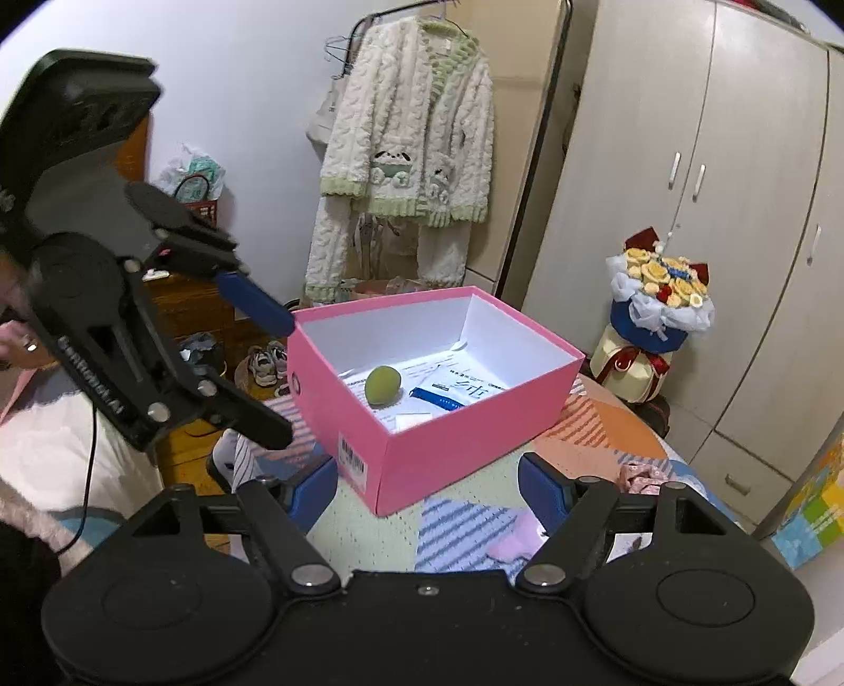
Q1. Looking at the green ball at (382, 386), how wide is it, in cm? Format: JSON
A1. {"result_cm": 4.3}

